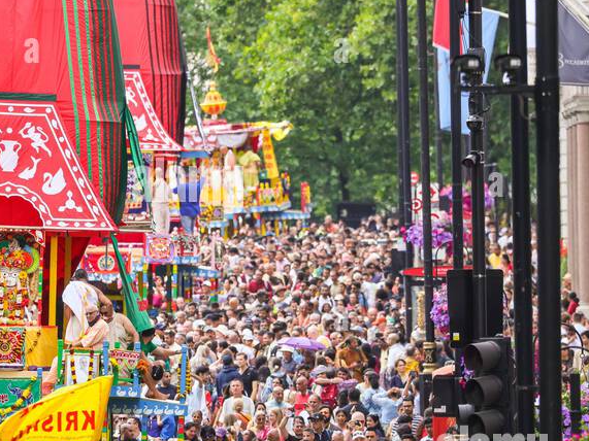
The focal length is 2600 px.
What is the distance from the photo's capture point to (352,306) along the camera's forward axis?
4798 centimetres

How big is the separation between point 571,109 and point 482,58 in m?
33.6

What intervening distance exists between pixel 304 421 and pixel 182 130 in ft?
73.2

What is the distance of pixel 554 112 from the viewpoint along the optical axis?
14418mm

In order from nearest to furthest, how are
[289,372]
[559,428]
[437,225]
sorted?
1. [559,428]
2. [289,372]
3. [437,225]

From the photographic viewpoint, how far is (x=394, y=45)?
6756 centimetres

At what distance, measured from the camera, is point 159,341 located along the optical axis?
121 feet

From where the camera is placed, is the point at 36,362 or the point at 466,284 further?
the point at 36,362

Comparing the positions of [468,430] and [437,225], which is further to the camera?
[437,225]

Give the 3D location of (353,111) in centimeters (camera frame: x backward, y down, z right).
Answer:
(-7221, -301, 163)

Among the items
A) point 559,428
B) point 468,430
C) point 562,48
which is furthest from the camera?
point 562,48

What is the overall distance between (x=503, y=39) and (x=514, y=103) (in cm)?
4735

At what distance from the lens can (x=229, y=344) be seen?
114 ft

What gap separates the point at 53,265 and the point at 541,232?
540 inches

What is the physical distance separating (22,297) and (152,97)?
2046 cm

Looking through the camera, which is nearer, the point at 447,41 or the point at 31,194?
the point at 31,194

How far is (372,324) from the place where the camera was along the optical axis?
40952mm

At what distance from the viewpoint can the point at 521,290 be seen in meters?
15.3

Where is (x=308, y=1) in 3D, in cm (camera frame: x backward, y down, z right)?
(-7092, -597, 39)

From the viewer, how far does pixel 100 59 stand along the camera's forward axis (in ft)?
93.0

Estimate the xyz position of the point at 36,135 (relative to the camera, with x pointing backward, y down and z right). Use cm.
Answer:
(-2709, -89, -269)

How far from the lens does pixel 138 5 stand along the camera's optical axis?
47.0 m

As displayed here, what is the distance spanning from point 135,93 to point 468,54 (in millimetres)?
28948
